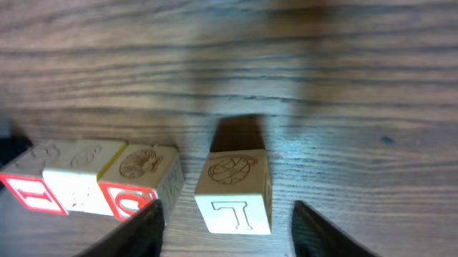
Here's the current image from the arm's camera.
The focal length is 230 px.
1. Which sits nearest the claw tips: the pale block at (72, 175) or the numbered block at (232, 193)?
numbered block
